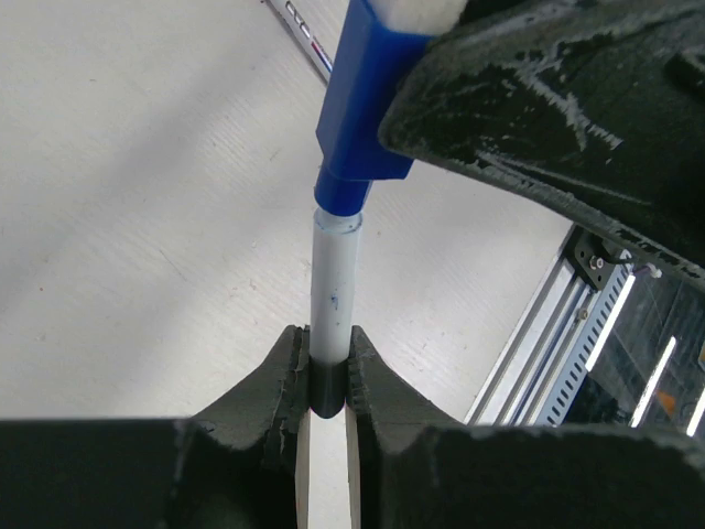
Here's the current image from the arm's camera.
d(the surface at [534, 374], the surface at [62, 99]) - 43.8 centimeters
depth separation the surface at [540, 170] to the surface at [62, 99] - 17.8 centimeters
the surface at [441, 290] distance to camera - 39.3 centimeters
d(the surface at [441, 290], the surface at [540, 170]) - 33.1 centimeters
